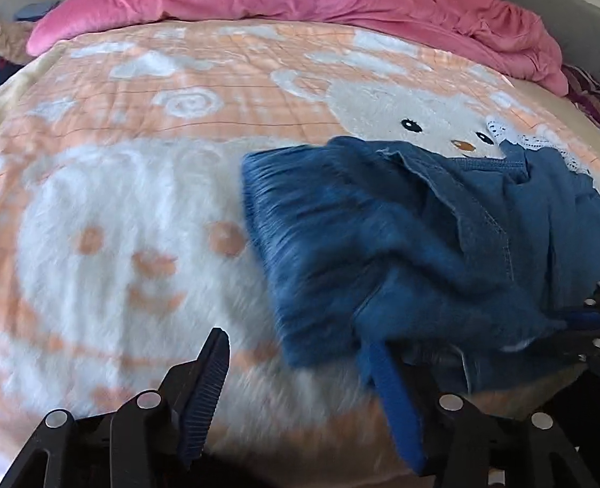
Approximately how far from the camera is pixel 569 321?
0.156 metres

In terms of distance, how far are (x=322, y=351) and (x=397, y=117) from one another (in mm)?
299

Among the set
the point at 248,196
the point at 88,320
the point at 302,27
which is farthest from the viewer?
the point at 302,27

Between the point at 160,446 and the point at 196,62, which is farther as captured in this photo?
the point at 196,62

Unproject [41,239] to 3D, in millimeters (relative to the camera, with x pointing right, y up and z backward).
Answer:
(-164, 5, -161)

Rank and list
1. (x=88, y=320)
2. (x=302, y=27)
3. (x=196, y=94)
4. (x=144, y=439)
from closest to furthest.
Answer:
(x=144, y=439), (x=88, y=320), (x=196, y=94), (x=302, y=27)

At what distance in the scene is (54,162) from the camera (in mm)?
214

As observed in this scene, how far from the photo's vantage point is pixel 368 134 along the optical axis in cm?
29.8

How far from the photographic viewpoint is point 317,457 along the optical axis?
0.465ft

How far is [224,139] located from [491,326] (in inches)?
9.32

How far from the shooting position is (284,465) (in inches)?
5.39

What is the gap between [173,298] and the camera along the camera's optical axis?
0.160 meters

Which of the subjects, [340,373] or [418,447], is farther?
[340,373]

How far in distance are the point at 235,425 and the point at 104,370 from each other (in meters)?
0.070

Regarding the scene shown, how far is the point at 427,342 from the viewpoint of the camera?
0.468 feet

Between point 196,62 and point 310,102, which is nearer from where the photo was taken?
point 310,102

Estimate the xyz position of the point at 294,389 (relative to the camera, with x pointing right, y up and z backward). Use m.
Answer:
(-0.003, -0.070, -0.146)

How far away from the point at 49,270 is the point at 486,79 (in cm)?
84.6

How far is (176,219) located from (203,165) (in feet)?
0.176

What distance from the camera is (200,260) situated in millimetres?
175

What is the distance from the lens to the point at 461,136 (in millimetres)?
349

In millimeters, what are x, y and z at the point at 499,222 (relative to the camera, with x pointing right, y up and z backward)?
(135, 16, -193)

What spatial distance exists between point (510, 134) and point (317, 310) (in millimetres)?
438
